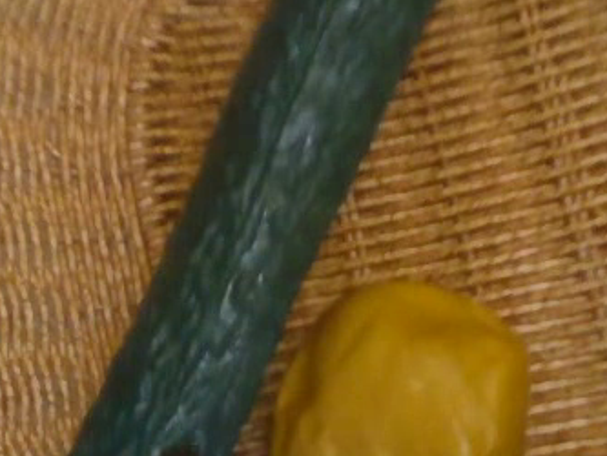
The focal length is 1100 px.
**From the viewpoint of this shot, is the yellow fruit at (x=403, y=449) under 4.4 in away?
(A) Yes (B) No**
(B)

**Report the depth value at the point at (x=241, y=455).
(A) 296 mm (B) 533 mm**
(A)

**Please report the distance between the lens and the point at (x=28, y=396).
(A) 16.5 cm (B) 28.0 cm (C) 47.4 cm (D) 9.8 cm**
(B)

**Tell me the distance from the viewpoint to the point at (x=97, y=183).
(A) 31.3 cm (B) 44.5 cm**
(A)

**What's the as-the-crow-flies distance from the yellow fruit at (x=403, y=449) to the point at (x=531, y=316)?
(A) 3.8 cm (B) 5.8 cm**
(B)

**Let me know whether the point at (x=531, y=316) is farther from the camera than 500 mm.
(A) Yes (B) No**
(B)

